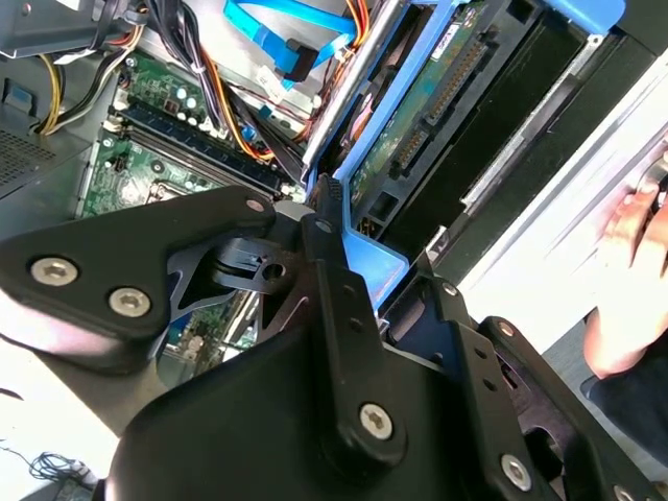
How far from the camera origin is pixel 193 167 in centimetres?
35.0

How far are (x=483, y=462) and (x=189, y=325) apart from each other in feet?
1.374

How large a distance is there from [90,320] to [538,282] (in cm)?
45.2

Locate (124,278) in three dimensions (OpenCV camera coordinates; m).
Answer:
(-0.036, 0.005, 0.071)

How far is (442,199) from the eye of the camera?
0.463 ft

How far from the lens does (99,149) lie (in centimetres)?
35.1

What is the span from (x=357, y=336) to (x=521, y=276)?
0.400m

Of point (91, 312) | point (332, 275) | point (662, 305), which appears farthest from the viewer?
point (662, 305)

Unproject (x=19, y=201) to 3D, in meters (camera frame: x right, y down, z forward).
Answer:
(-0.218, -0.031, 0.284)

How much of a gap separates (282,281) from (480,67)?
0.288 ft

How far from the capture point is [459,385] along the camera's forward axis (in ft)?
0.279

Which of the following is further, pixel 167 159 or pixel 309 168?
pixel 167 159

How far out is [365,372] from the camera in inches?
2.88

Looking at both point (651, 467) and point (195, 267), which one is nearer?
point (195, 267)

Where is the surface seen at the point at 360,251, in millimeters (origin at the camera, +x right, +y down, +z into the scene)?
(9, 1, 131)

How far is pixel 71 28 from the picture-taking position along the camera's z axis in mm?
231

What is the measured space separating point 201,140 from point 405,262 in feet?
0.817

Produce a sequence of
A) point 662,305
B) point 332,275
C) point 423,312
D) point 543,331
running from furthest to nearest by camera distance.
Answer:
point 543,331 → point 662,305 → point 423,312 → point 332,275

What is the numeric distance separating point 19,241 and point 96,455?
0.036 metres

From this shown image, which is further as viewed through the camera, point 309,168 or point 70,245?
point 309,168

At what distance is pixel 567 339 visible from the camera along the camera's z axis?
1.585m

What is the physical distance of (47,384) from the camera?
0.062 m

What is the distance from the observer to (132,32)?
0.939 feet
